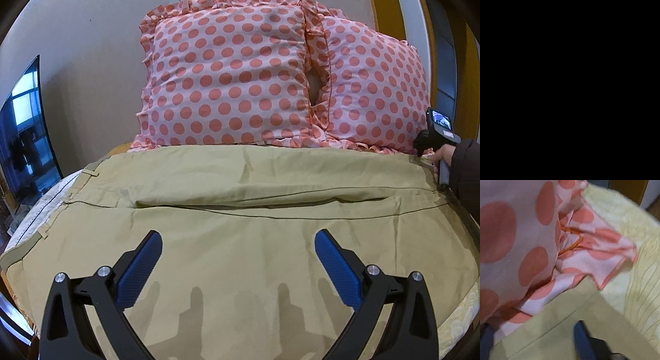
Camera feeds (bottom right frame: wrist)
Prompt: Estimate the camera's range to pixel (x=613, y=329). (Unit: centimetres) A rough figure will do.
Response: 13 centimetres

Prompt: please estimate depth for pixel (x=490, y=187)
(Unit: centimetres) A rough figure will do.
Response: 6 centimetres

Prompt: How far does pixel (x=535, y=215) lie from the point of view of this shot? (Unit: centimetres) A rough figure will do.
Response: 10 centimetres

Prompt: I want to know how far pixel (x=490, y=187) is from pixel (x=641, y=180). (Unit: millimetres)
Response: 1293 millimetres

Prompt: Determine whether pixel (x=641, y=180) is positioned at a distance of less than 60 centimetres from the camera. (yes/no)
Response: no

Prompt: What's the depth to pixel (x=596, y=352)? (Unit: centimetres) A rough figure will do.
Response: 9 centimetres

